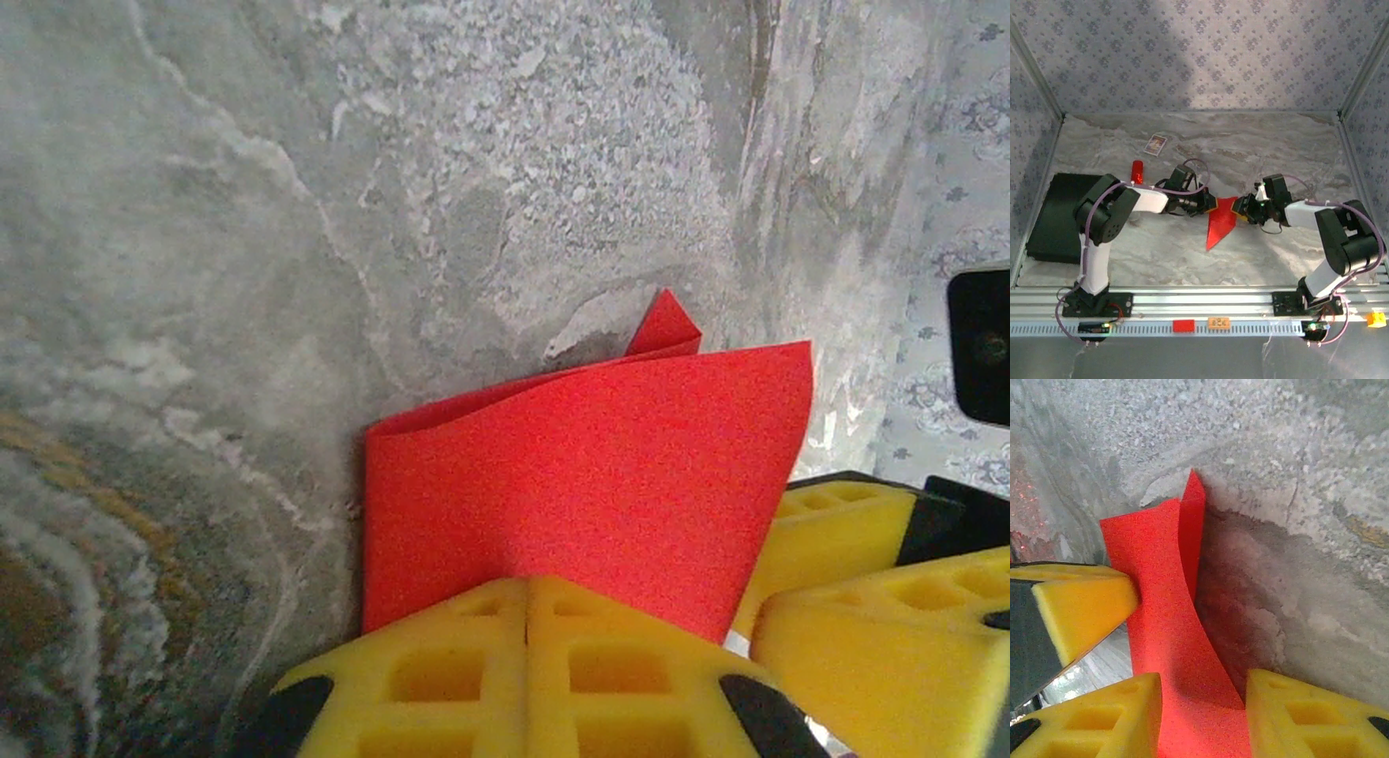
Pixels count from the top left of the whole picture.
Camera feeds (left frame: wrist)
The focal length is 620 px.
What's the 3D distance the surface at (69, 668) to the paper at (584, 458) in m? Answer in JSON. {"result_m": 0.069}
Is the paper at (584, 458) further away from the camera than the surface at (674, 679)? Answer in JSON. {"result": true}
distance from the surface at (674, 679) to the surface at (864, 642) in m? Answer in JSON. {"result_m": 0.064}
How far off is the surface at (547, 311) from whoever took this picture in m? Answer in JSON. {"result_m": 0.092}
Find the distance between the surface at (417, 555) and the camera. Use m. Answer in JSON. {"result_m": 0.076}
Depth reading at the surface at (960, 565) in m? Answer in JSON. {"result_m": 0.122}
